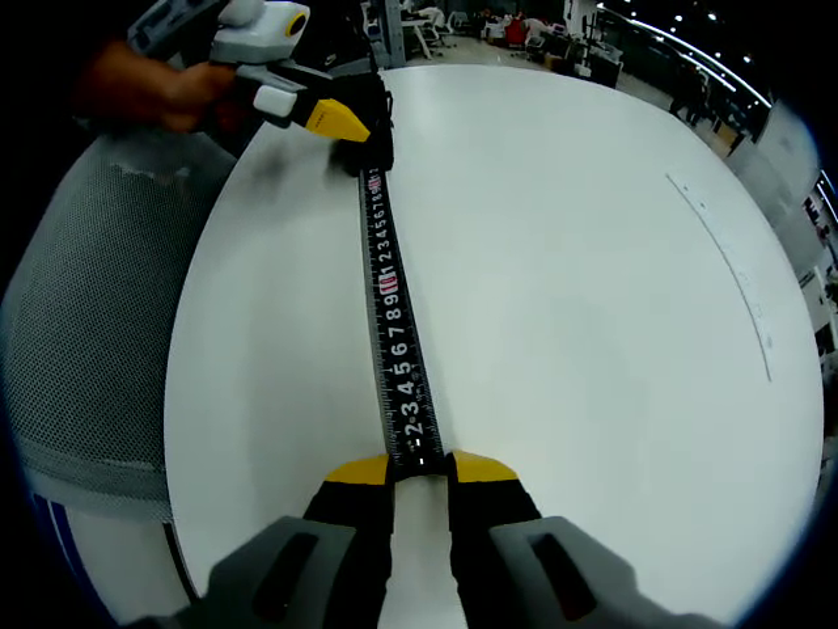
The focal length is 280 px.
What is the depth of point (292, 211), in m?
0.21
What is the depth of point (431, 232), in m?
0.19
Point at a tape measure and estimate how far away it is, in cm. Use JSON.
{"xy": [411, 431], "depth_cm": 12.0}
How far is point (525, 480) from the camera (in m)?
0.12
